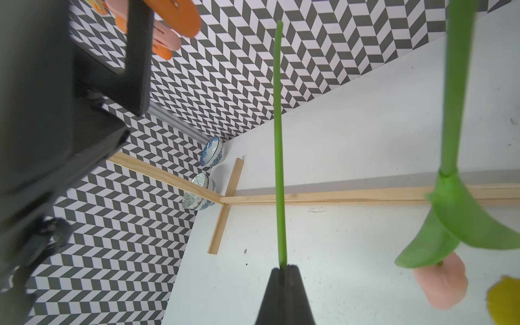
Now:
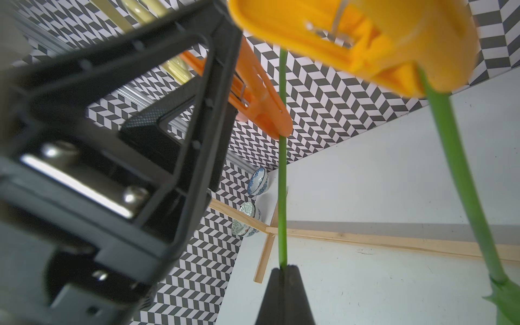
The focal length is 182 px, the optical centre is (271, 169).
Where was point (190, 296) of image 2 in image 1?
[136, 278]
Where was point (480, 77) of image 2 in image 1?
[421, 41]
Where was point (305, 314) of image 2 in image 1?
on the gripper
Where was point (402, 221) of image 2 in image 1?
[349, 178]
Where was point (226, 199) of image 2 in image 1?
[176, 172]
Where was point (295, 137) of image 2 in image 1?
[250, 101]
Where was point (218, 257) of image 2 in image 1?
[170, 234]
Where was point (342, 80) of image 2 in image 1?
[297, 33]
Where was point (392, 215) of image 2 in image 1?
[340, 173]
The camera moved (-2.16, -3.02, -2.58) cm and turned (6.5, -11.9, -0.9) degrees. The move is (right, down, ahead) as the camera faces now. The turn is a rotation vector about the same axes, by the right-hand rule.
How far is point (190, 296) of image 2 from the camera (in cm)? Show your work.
Same point in image 1: (136, 278)
Lens distortion: small, but non-square pixels can throw off triangulation
Estimated depth: about 59.2 cm
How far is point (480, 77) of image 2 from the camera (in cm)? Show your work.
Same point in image 1: (421, 41)
Lens distortion: small, but non-square pixels can throw off triangulation
Estimated depth: about 30.7 cm
